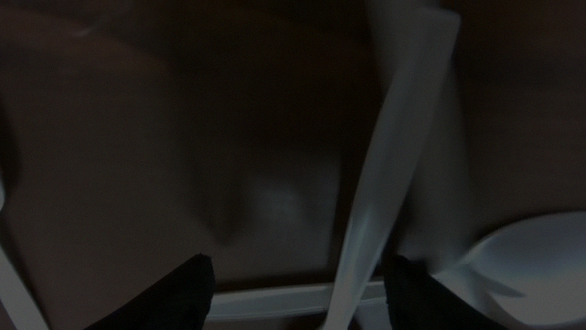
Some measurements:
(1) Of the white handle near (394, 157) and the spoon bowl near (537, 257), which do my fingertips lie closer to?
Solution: the white handle
